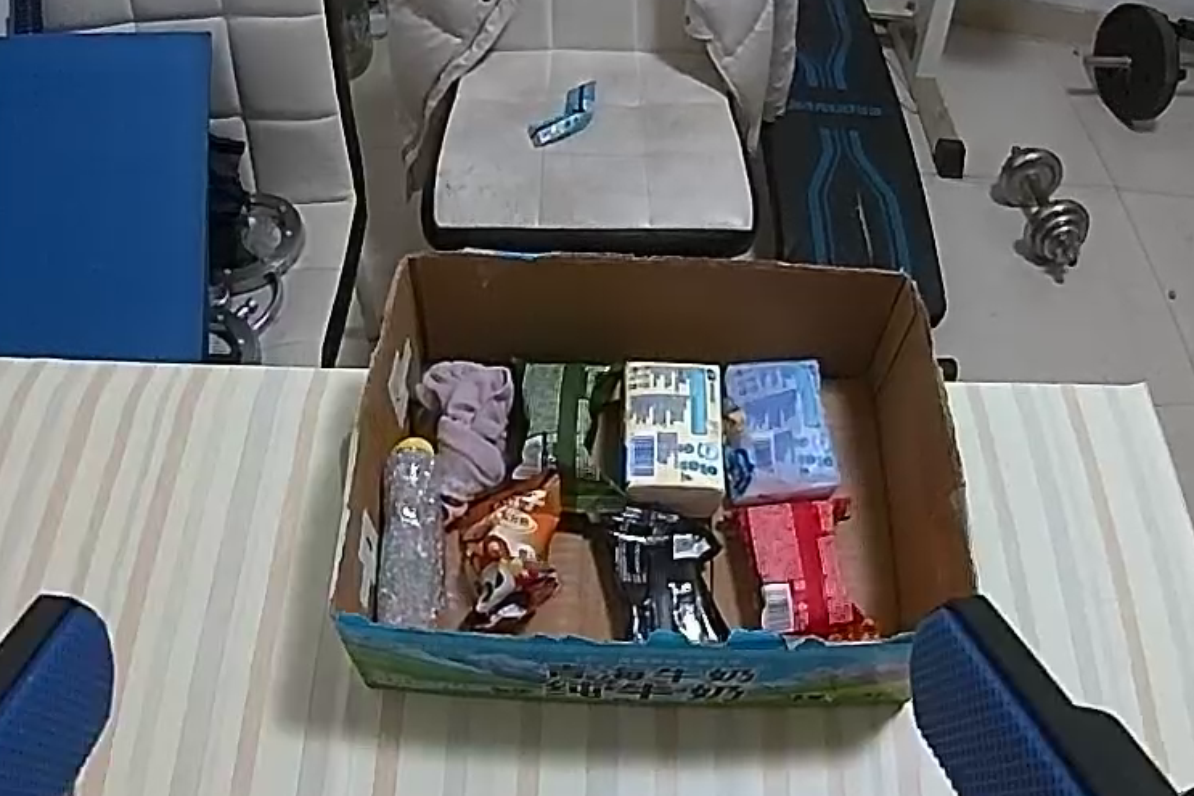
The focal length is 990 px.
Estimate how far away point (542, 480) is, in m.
0.582
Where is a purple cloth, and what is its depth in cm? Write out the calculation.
Position in the image: (473, 415)
Edges: (462, 361), (462, 504)
Apparent span = 504 − 361 = 143 px
Physical span ≈ 9.4 cm
Distance = focal length × physical span ÷ apparent span = 990 × 9.4 ÷ 143 = 65.1 cm
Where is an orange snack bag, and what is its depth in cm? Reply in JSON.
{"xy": [510, 536], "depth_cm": 55.8}
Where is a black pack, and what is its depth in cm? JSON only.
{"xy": [662, 584], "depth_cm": 56.5}
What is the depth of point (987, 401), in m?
0.672
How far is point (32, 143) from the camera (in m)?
1.037
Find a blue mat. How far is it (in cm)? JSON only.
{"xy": [92, 190], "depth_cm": 105.1}
